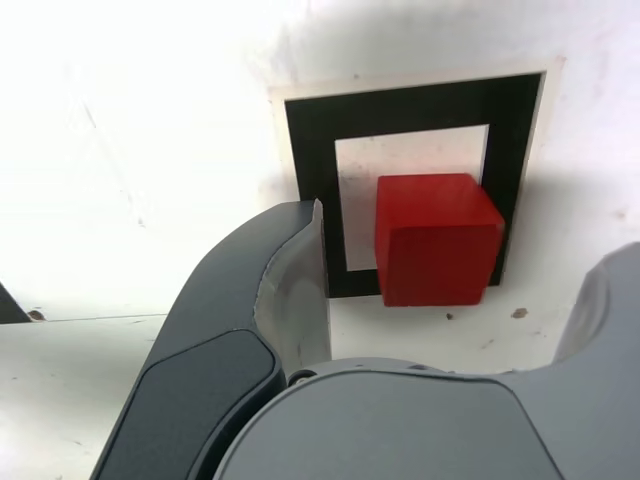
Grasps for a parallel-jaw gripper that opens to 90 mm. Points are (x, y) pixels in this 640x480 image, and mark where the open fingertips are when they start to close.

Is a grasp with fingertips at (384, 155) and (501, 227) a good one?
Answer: Yes

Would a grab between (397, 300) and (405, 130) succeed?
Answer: Yes

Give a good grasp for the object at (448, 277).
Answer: [[359, 268], [493, 164]]

